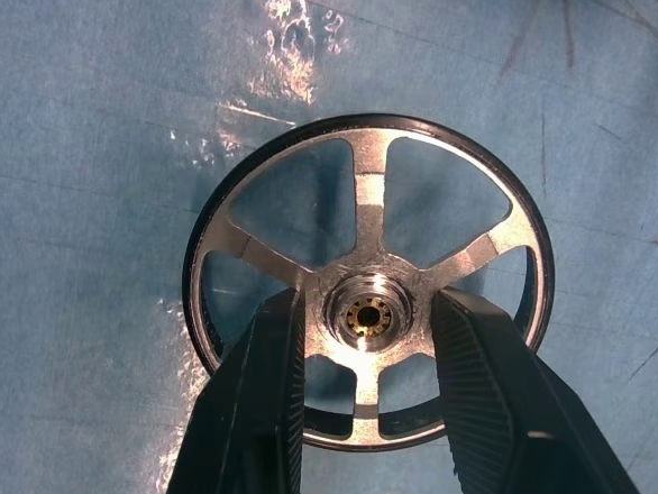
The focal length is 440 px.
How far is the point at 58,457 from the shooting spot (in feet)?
0.414

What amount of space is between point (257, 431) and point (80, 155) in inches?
3.43

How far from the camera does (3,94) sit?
0.102m

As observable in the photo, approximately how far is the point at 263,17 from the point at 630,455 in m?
0.202

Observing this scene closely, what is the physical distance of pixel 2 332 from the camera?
0.115m

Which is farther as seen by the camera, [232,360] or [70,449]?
[70,449]

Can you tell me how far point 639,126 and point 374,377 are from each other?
10.7 centimetres

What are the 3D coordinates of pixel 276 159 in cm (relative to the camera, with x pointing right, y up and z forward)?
(-1.1, 1.8, 9.1)

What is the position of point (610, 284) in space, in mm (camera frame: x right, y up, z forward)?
(92, -12, 147)

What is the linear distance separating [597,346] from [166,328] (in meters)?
0.143

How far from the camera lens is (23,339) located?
116mm

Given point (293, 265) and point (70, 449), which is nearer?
point (293, 265)

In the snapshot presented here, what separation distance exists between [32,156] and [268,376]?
8.6 cm

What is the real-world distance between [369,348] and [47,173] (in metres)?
0.090

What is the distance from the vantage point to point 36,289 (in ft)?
0.374

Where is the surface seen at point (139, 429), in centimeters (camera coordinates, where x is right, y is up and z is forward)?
(-5.7, -5.5, 13.0)

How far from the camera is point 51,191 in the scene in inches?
4.31

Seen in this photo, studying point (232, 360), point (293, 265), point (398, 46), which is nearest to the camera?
point (232, 360)

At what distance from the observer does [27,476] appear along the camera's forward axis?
0.125 meters

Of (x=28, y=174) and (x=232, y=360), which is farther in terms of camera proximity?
(x=28, y=174)

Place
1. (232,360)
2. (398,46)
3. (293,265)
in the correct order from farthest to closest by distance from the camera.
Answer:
(398,46) → (293,265) → (232,360)

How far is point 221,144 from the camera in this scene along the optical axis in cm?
11.6

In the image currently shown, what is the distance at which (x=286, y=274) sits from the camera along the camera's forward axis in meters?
0.095
